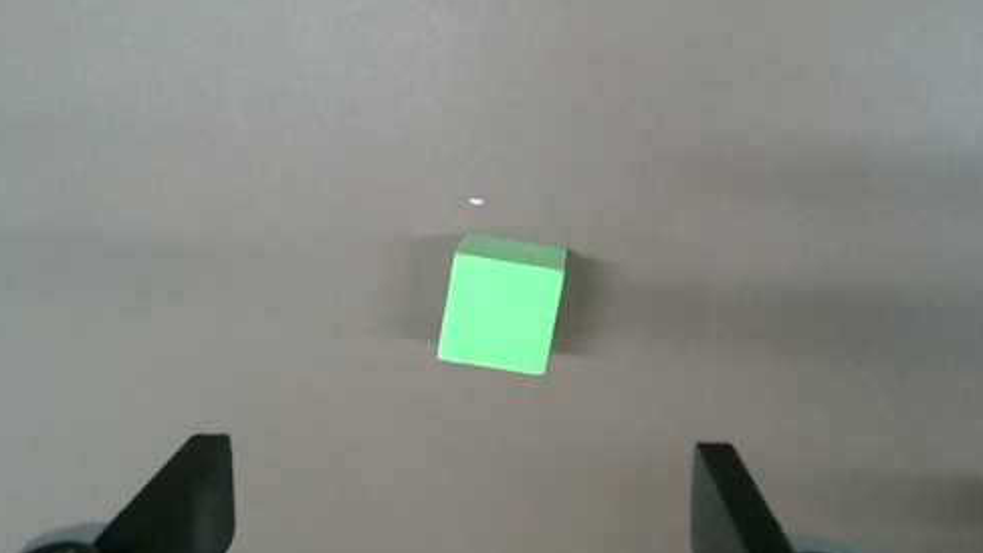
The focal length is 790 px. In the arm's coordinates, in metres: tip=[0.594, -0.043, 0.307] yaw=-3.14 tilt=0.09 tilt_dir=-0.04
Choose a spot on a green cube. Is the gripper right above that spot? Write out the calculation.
Green cube: pixel (503, 305)
Where the gripper would land: (538, 258)
Offset right in the picture ≈ -0.018 m
Offset up in the picture ≈ -0.023 m
Picture right, in the arm's axes = (cos(yaw), sin(yaw)) = (cos(-3.14), sin(-3.14)) = (-1.000, -0.002)
Picture up, in the arm's axes = (-sin(yaw), cos(yaw)) = (0.002, -1.000)
Move = offset right · picture right + offset up · picture up = -0.018 · (-1.000, -0.002) + (-0.023) · (0.002, -1.000) = (0.018, 0.023) m
Goal = tip + move = (0.594, -0.043) + (0.018, 0.023) = (0.612, -0.020) m
Distance to move = √(0.018² + 0.023²) = 0.029 m
Lined up (within 0.02 m)? 0.029 ≥ 0.02, so no
